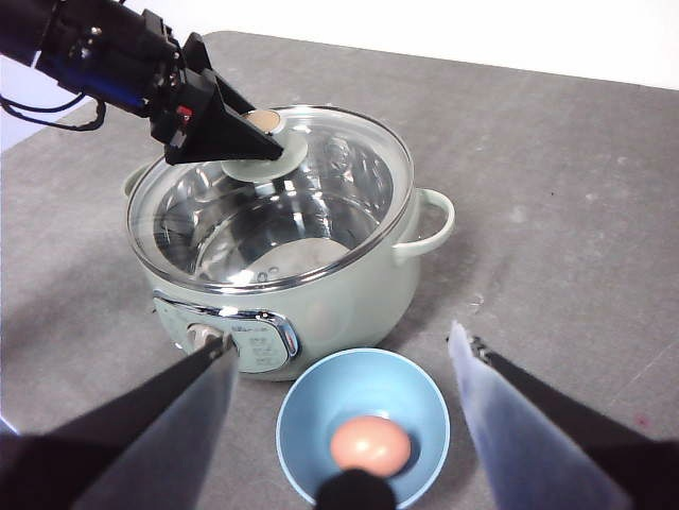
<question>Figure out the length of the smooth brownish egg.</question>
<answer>5.8 centimeters, roughly.</answer>
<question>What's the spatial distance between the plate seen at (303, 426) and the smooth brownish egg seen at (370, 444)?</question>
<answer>5.2 centimeters</answer>
